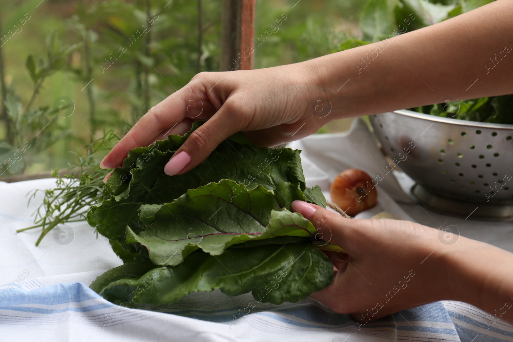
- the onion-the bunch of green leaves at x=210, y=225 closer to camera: bunch of green leaves
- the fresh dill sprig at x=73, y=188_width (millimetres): 68
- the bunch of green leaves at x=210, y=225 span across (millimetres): 165
